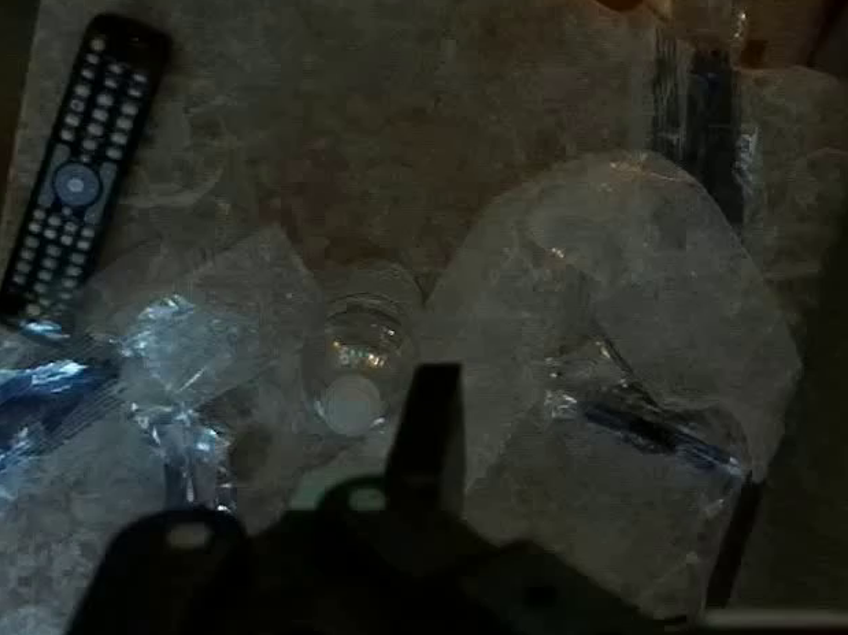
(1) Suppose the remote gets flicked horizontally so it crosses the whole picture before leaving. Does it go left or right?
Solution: right
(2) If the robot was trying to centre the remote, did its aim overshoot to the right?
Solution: yes
